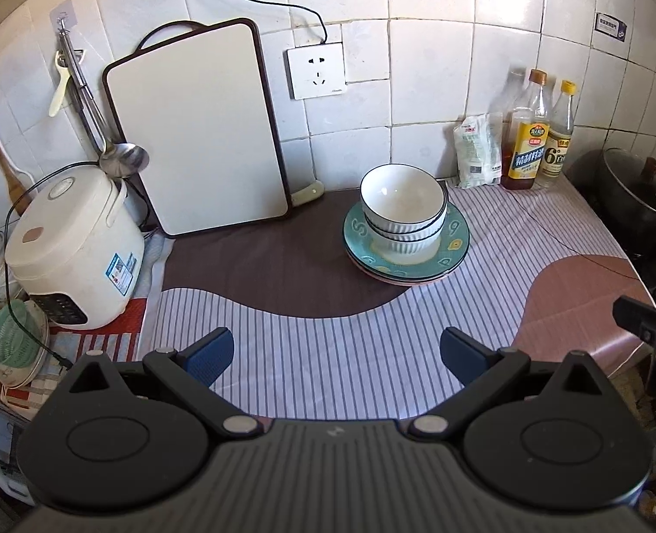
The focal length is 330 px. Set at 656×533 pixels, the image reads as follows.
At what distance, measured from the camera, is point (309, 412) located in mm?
390

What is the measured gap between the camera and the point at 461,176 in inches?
24.00

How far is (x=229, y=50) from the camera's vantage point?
1.281 ft

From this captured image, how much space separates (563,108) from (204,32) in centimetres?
66.9

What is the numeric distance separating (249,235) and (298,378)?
289 mm

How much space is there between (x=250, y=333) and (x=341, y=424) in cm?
42.8

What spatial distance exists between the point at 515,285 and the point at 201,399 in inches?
20.45

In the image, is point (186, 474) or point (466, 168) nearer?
point (186, 474)

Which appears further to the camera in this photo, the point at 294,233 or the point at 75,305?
the point at 294,233

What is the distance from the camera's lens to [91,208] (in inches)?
15.76

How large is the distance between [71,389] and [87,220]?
17.71 inches

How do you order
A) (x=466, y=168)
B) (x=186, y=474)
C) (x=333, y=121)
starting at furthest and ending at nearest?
(x=466, y=168), (x=333, y=121), (x=186, y=474)

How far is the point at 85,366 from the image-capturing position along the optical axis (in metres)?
0.073

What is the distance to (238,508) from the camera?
40mm

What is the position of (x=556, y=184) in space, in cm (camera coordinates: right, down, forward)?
(52.9, -18.6, 60.4)

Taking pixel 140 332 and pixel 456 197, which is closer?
pixel 140 332

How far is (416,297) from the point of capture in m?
0.479

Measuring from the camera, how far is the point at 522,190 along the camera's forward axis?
0.600m

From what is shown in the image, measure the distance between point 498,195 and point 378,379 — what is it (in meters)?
0.452

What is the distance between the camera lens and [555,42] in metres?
0.395

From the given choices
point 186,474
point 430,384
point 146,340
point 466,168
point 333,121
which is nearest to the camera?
point 186,474

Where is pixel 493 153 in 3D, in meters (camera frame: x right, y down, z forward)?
(0.336, -0.226, 0.571)

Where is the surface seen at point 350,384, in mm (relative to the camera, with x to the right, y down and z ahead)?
(29, 155, 408)
